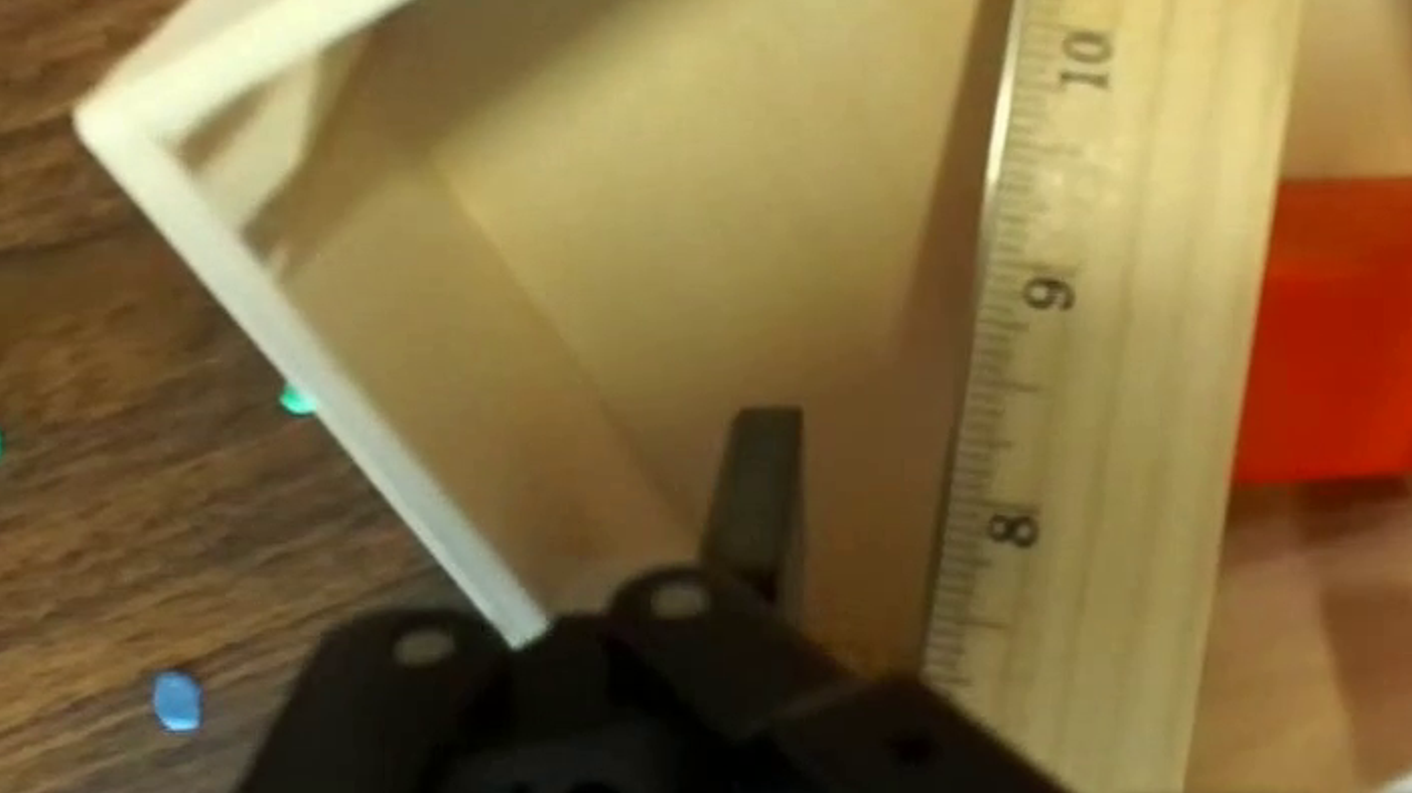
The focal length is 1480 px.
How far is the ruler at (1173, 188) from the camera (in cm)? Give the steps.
Real span ≈ 3.1 cm
Endpoints: (989, 159), (1274, 204)
Span in pixels = √((1274 - 989)² + (204 - 159)²) = 289 px
Depth = focal length · real span / span in pixels = 1480 · 3.1 / 289 = 15.9 cm
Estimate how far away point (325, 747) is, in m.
0.099
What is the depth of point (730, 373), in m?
0.195
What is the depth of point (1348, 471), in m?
0.180
